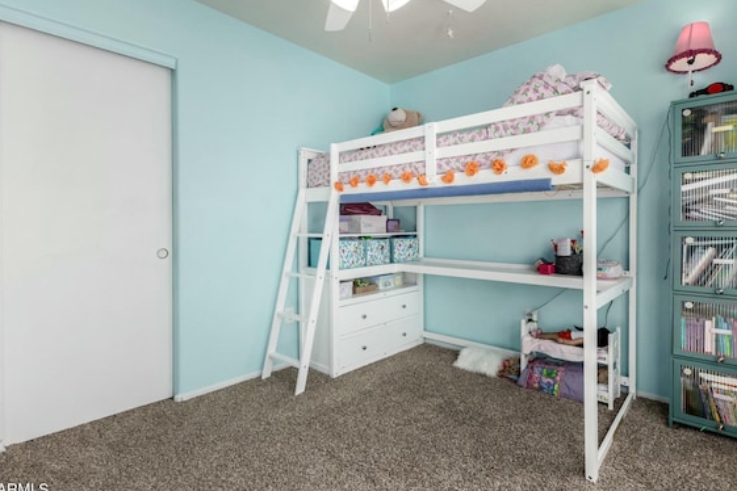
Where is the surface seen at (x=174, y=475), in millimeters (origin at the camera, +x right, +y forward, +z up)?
(-840, 1801, -996)

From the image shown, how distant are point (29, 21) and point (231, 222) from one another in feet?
4.63

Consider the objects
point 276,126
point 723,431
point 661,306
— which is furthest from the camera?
point 276,126

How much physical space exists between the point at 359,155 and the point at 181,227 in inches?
47.5

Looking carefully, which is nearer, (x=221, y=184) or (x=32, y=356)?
(x=32, y=356)

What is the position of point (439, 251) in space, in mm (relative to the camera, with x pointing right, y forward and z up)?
(628, 3572, -49)

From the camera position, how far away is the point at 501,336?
321 cm

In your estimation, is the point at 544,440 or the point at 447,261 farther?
the point at 447,261

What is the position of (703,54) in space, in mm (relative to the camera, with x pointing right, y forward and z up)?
(1803, 2123, 1029)

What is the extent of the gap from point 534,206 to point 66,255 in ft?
9.67

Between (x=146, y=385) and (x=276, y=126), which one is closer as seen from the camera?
(x=146, y=385)

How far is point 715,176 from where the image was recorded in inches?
78.3

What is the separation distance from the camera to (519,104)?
1.99 metres

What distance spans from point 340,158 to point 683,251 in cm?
208

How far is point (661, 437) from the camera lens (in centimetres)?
204

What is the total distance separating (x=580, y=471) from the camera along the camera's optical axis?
1.78m

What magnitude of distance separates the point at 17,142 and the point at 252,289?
1.50 metres

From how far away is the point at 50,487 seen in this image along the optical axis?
174cm

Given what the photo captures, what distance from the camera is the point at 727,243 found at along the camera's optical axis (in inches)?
78.1

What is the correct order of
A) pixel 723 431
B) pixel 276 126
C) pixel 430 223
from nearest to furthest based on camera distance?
pixel 723 431, pixel 276 126, pixel 430 223

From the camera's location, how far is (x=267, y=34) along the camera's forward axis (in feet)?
9.42

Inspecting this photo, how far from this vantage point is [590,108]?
1.71m

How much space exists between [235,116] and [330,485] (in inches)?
88.5
